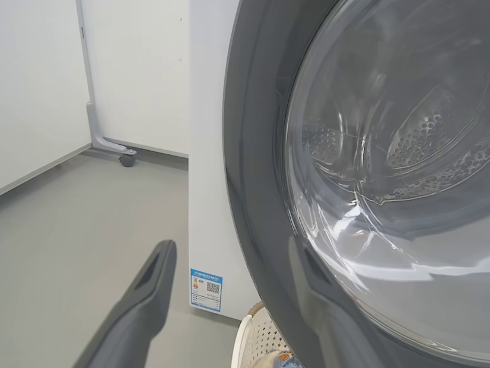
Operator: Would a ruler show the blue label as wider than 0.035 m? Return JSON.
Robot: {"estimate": true}
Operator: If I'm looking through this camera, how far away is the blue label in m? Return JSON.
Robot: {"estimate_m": 0.571}
